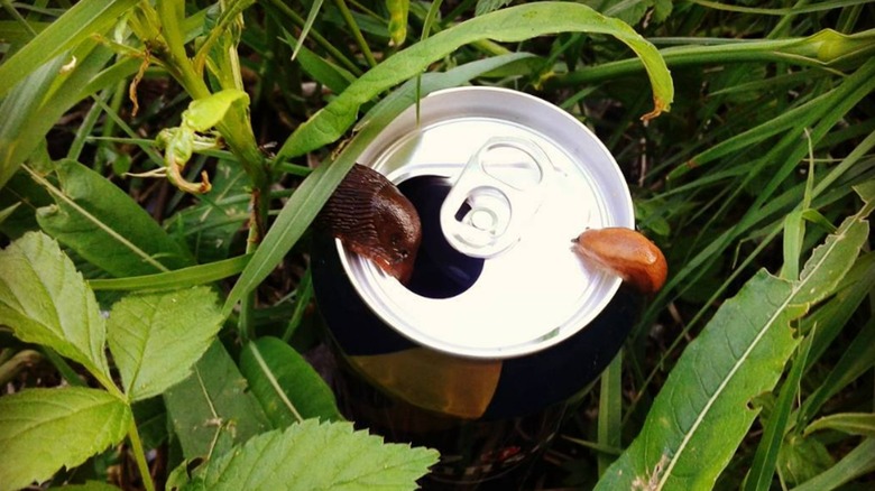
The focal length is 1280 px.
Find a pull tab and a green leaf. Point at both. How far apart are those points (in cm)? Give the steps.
Pull tab: pixel (495, 196), depth ≈ 24.5 cm
Green leaf: pixel (339, 169), depth ≈ 24.3 cm
Gap in the image plane ≈ 3.0 cm
Depth gap = 24.5 - 24.3 = 0.2 cm
Distance = √(gap in the image plane² + depth gap²) = √(3.0² + 0.2²) = 3.0 cm
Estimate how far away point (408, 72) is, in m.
0.234
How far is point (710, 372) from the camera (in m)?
0.250
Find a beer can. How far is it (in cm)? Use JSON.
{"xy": [480, 283], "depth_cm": 23.9}
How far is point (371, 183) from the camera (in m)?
0.240
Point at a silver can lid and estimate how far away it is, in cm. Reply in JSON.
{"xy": [500, 220], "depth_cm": 24.3}
